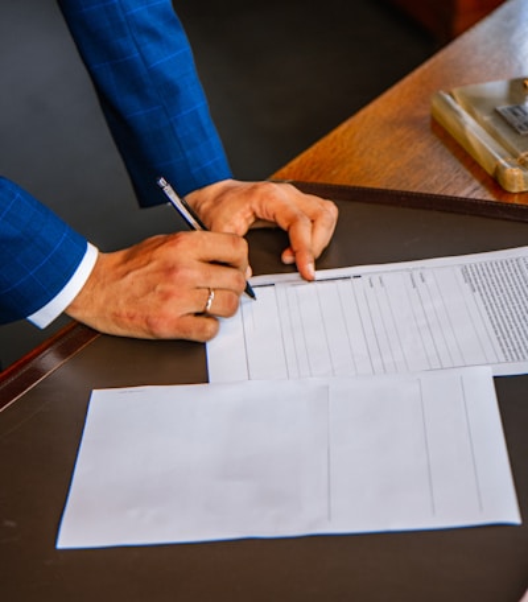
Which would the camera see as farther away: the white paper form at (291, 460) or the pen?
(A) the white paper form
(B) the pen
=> B
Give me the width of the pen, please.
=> 10 mm
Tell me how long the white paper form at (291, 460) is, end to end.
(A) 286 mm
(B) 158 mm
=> A
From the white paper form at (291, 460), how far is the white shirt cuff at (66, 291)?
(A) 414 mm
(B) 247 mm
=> B
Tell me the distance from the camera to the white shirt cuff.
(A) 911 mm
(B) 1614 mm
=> A
